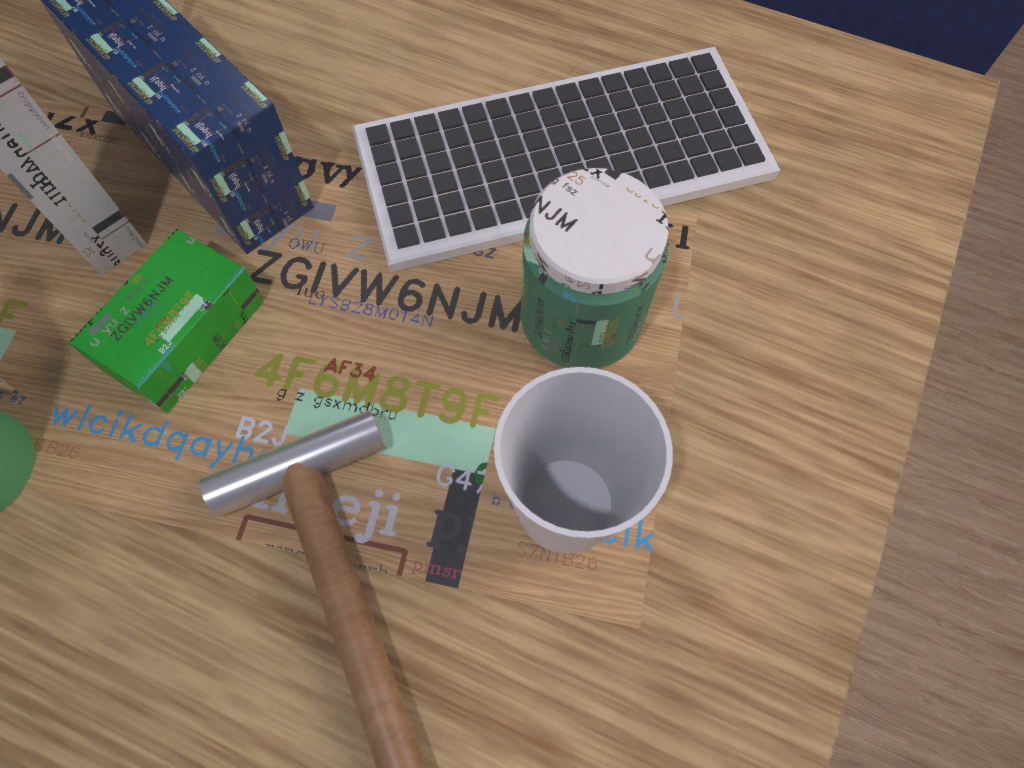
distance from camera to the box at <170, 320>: 18.7 in
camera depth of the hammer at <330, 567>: 17.1 in
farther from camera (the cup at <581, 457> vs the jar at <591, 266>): the cup
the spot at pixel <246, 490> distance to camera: 17.8 in
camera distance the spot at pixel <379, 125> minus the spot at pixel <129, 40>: 3.5 in
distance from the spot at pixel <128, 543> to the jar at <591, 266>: 13.0 in
